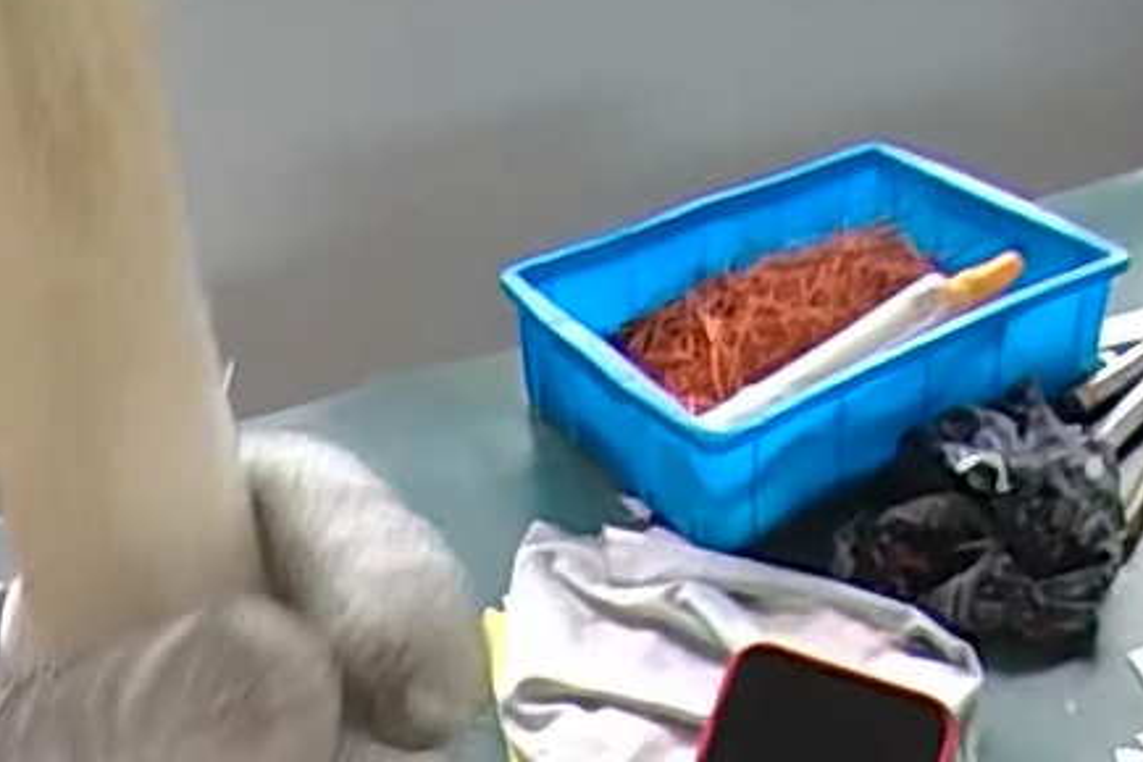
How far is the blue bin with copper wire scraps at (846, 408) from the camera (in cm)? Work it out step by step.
Endpoints: (571, 440), (1122, 248)
Real size ~ 33.1 cm
Size in pixels = sqrt((1122 - 571)**2 + (440 - 248)**2) = 583 px
Focal length ~ 1510 px
Depth = focal length * real size / size in pixels = 1510 * 33.1 / 583 = 85.7 cm
